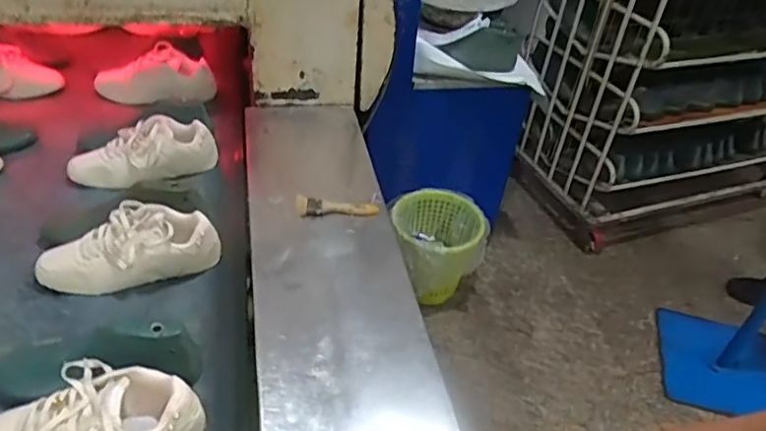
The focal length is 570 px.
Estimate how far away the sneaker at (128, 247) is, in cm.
87.0
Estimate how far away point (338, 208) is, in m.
0.98
